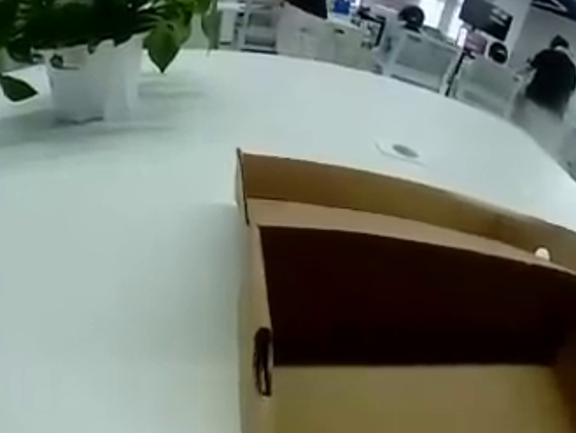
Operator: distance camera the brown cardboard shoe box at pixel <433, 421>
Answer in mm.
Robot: about 200 mm
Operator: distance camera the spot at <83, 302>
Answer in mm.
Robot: about 233 mm
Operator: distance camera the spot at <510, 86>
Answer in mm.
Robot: about 2715 mm
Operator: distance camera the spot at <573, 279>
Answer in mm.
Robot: about 230 mm
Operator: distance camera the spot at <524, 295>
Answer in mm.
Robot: about 233 mm
